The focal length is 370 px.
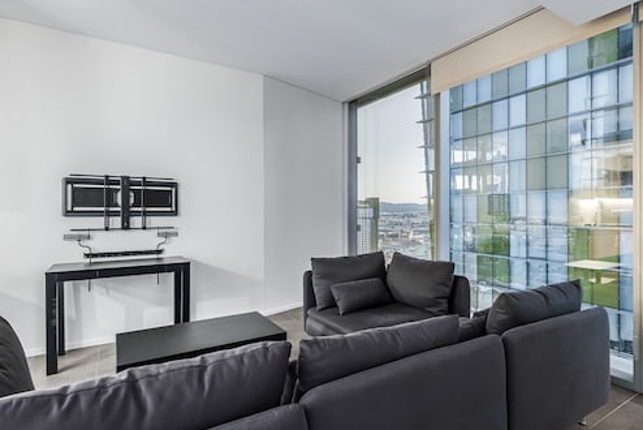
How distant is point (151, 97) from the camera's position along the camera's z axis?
3667mm

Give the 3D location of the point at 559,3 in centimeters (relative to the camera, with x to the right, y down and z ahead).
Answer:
(142, -126, 213)

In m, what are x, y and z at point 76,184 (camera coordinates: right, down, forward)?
(-2.10, -0.27, 3.36)

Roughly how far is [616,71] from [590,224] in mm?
1095

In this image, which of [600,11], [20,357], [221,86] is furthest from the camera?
[221,86]

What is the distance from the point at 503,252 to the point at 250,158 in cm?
276

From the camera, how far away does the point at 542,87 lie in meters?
2.99

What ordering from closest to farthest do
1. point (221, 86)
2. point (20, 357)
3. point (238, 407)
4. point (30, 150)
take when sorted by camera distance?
1. point (238, 407)
2. point (20, 357)
3. point (30, 150)
4. point (221, 86)

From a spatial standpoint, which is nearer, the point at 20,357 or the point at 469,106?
the point at 20,357

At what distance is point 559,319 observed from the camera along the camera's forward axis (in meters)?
1.72

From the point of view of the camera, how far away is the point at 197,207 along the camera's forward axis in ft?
12.8

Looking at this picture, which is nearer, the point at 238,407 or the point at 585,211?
the point at 238,407

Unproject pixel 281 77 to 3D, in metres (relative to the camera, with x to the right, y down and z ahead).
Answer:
(-0.44, -1.56, 4.26)

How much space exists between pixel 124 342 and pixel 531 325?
7.53 feet

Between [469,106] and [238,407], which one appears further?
[469,106]

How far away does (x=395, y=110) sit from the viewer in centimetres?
440

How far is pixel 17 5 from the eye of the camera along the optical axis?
2.93 metres

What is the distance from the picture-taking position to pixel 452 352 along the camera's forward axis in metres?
1.41

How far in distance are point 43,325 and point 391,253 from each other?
3.42 metres

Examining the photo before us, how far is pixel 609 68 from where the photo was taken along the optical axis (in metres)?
2.52

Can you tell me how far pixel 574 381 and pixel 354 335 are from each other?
122 centimetres

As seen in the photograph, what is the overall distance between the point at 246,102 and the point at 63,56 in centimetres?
161

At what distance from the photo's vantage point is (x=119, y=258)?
3495 mm
